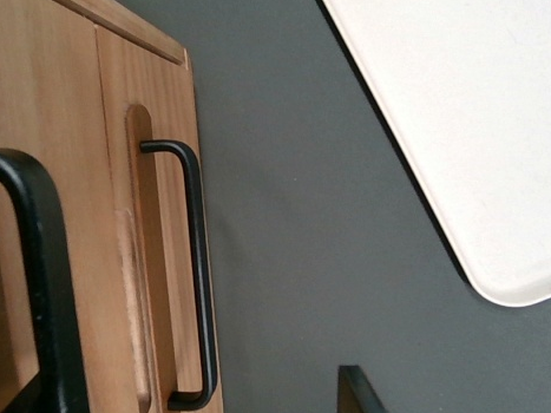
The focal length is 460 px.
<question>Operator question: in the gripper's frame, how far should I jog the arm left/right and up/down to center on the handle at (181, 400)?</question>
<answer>The gripper should go 2 centimeters left and 8 centimeters down.</answer>
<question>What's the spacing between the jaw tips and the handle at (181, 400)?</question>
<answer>About 15 centimeters from the handle at (181, 400).</answer>
